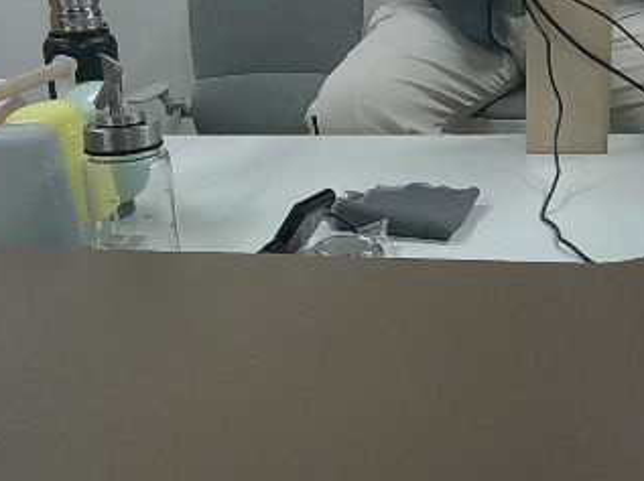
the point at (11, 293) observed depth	52.4 centimetres
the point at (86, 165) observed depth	62.2 centimetres
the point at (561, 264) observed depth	51.4 centimetres
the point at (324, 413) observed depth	38.4 centimetres
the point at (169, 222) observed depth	64.2 centimetres
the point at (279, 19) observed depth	227.4 centimetres
